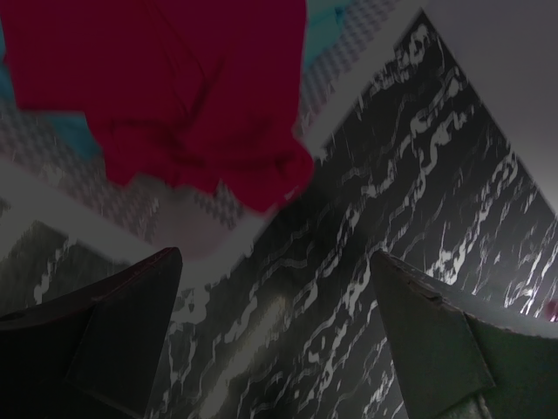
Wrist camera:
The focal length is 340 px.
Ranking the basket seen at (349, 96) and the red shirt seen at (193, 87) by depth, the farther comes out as the basket.
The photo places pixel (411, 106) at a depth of 401 millimetres.
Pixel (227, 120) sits 216 millimetres from the camera.
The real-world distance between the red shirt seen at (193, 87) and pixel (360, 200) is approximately 247 millimetres.
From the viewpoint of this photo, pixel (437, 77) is 410 millimetres away.
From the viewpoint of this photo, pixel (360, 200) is 393 millimetres away.
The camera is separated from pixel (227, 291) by 345 millimetres.
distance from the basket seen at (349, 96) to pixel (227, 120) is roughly 91 millimetres
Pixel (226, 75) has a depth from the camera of 207 millimetres.
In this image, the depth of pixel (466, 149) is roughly 450 millimetres.
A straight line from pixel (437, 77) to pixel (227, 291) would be 352 millimetres long.
